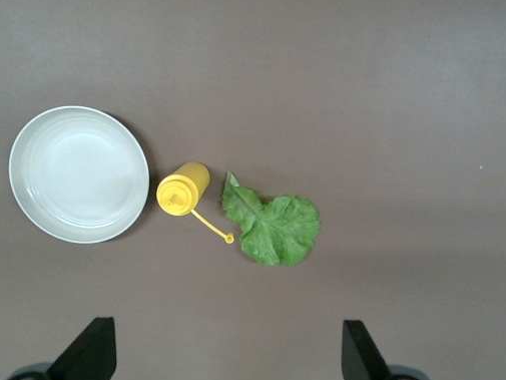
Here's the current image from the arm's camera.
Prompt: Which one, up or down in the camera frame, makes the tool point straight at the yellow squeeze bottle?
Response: up

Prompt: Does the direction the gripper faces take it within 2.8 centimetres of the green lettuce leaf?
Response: nope

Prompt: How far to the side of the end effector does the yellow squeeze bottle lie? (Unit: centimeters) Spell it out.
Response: seven centimetres to the left

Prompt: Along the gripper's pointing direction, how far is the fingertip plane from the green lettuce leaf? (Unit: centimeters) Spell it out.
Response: forty-one centimetres

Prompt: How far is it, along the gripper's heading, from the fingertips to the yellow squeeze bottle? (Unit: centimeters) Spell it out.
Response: twenty-seven centimetres

